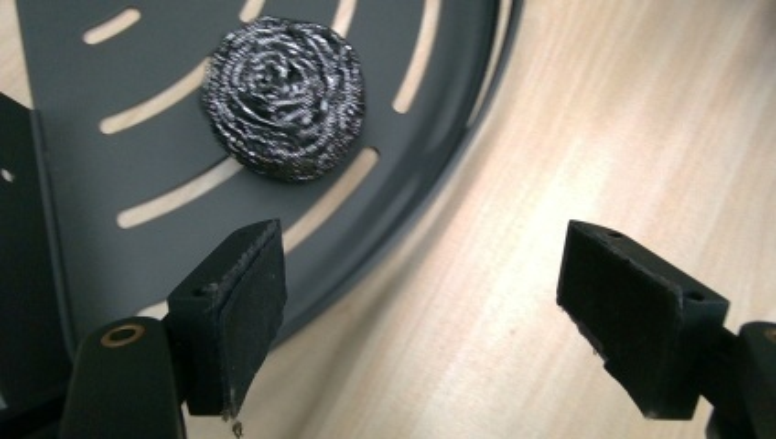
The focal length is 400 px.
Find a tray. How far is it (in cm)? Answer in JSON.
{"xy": [110, 83], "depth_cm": 16.8}
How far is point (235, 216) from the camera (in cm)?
16.4
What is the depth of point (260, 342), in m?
0.084
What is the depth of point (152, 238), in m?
0.159
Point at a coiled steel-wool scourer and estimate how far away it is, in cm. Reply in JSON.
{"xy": [282, 99], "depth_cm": 13.6}
